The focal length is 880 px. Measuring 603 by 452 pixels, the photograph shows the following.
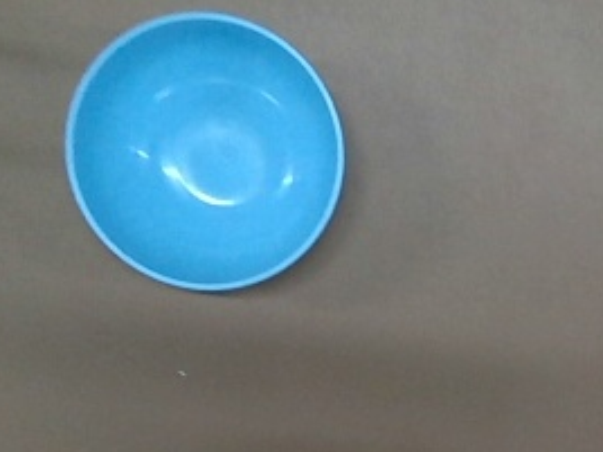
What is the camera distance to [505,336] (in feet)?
1.591

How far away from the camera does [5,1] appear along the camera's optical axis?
1.644 ft

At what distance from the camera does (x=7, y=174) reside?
1.657 ft

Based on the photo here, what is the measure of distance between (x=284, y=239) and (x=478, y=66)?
14.2 cm

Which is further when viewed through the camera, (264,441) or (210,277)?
(264,441)

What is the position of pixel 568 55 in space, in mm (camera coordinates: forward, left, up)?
(476, -147, 94)

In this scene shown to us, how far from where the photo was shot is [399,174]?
48.7cm

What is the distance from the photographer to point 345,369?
0.494 m

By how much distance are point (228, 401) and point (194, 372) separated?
2.5cm

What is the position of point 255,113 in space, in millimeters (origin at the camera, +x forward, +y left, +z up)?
(478, 22, 58)

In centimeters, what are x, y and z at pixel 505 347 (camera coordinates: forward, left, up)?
(48.5, -11.6, -6.9)

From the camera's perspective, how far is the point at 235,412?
0.500m

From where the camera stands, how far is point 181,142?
484 millimetres

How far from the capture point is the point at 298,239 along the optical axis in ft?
1.516

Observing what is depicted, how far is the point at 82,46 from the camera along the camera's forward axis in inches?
19.63

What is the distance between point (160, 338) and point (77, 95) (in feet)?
0.448

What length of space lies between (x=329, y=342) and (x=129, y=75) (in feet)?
0.571

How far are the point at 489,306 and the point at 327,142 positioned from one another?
13.0cm

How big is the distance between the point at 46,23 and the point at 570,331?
0.329m
